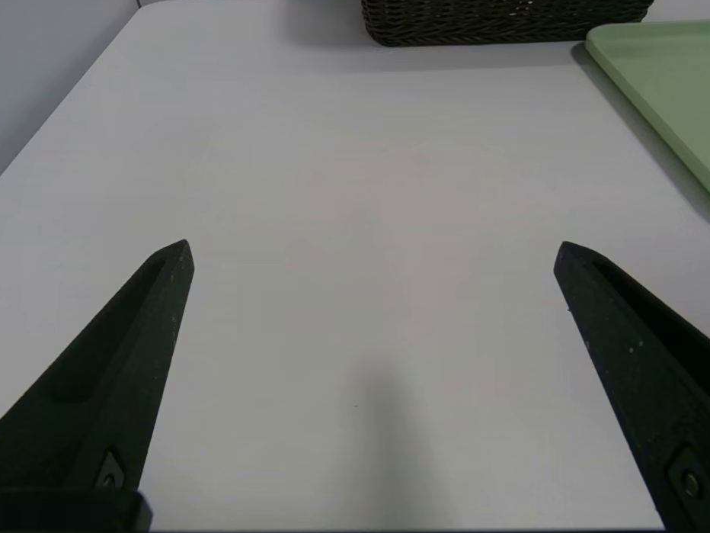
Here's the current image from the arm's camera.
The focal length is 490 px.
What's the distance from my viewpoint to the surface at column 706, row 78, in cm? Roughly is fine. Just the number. 38
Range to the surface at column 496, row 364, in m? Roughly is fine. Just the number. 0.21
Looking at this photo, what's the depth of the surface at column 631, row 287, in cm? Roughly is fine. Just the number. 10
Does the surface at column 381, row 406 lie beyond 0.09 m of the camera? yes
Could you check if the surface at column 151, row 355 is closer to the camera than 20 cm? yes
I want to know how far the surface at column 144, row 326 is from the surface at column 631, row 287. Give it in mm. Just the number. 94
